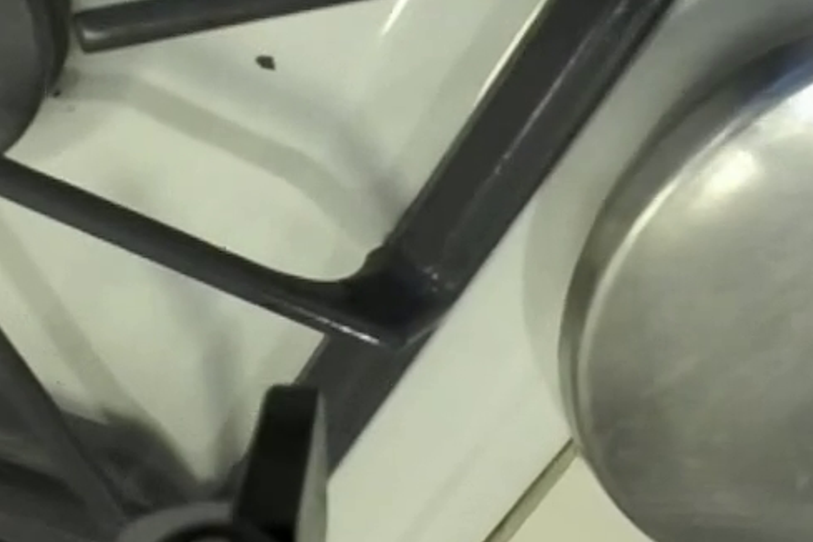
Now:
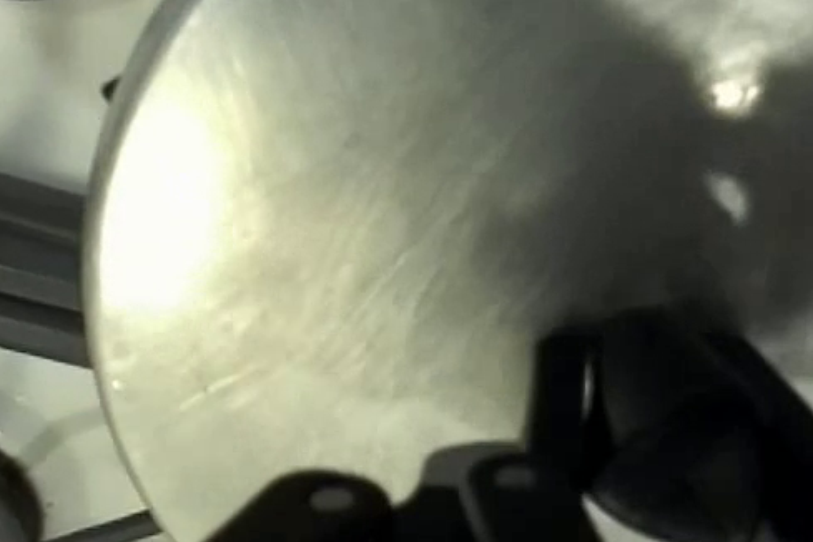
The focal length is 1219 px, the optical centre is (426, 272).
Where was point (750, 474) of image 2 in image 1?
moved
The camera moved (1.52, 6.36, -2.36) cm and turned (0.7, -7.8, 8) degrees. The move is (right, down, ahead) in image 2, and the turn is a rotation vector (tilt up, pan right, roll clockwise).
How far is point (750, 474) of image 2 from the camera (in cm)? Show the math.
In image 1: it moved, so can't triangulate
Estimated depth ~ 14.5 cm
